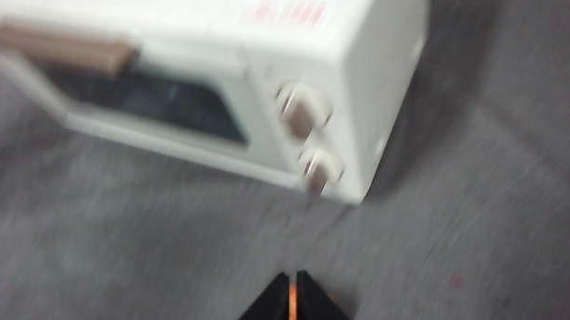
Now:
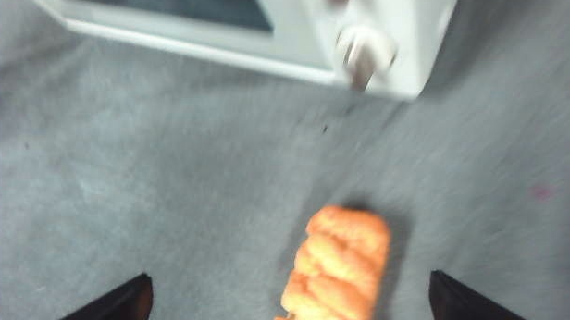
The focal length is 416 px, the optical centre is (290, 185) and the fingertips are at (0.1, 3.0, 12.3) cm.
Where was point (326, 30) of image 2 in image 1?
[290, 150]
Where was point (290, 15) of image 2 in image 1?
[262, 136]
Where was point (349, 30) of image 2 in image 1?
[308, 151]
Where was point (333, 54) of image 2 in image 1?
[296, 166]
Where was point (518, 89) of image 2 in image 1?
[439, 198]
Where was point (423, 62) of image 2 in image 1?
[364, 177]
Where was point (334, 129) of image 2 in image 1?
[295, 221]
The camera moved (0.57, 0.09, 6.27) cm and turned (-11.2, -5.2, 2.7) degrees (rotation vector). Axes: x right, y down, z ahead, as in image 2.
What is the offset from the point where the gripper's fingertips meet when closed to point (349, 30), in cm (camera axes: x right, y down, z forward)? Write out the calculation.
Match in image 1: (308, 151)
Lens distortion: small
With the camera's turn undone = (308, 151) rotated by (11.2, 5.2, -2.7) degrees = (344, 64)
Disparity in y = 64 - 30 = 34 px
Pixels from centre = 64 - 185 = -121 px
Depth = (focal length · move down - pixels from centre · move ahead) / disparity = (416 · 0.09 - (-121) · 6.27) / 34 = (37.44 - (-758.67)) / 34 = 796.11 / 34 = 23.4 cm
Right of the camera = (x - centre x) · depth / focal length = (349 - 290) · 23.4 / 416 = 3.3 cm
Down from the camera = (y - centre y) · depth / focal length = (30 - 185) · 23.4 / 416 = -8.7 cm
Offset = (right, down, depth) - fingertips = (3.3, -8.7, 23.4) - (0.1, 3.0, 12.3) = (3.2, -11.7, 11.1) cm
Between the fingers? no
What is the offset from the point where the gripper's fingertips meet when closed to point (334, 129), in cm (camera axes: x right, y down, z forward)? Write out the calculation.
Match in image 1: (295, 221)
Lens distortion: small
With the camera's turn undone = (295, 221) rotated by (11.2, 5.2, -2.7) degrees = (333, 138)
Disparity in y = 138 - 129 = 9 px, too small to triangulate
Estimated depth ≈ 33.4 cm
Right of the camera = (x - centre x) · depth / focal length = (334 - 290) · 33.4 / 416 = 3.5 cm
Down from the camera = (y - centre y) · depth / focal length = (129 - 185) · 33.4 / 416 = -4.5 cm
Offset = (right, down, depth) - fingertips = (3.5, -4.5, 33.4) - (0.1, 3.0, 12.3) = (3.4, -7.5, 21.1) cm
Between the fingers? no
